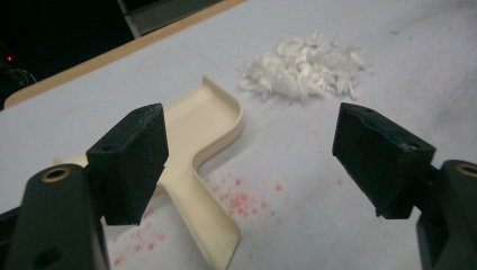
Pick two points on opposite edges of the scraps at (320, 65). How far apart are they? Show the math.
True span ≈ 13.8 cm
Opposite edges: (243, 69), (365, 64)
Span in pixels = √((365 − 243)² + (69 − 64)²) = 122 px
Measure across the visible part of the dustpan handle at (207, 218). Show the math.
True span ≈ 2.8 cm
Opposite edges: (189, 230), (224, 209)
Span in pixels = √((224 − 189)² + (230 − 209)²) = 41 px
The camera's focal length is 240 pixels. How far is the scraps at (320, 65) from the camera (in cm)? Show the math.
Depth = focal length × true span / span in pixels = 240 × 13.8 / 122 = 27.1 cm
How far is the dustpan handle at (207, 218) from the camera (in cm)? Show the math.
Depth = focal length × true span / span in pixels = 240 × 2.8 / 41 = 16.4 cm
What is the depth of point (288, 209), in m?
0.172
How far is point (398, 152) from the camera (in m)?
0.074
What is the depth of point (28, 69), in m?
1.474
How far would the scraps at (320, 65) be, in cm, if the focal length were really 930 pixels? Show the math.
Depth = focal length × true span / span in pixels = 930 × 13.8 / 122 = 105.2 cm
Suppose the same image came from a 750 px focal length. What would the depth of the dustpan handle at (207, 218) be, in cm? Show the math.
Depth = focal length × true span / span in pixels = 750 × 2.8 / 41 = 51.2 cm
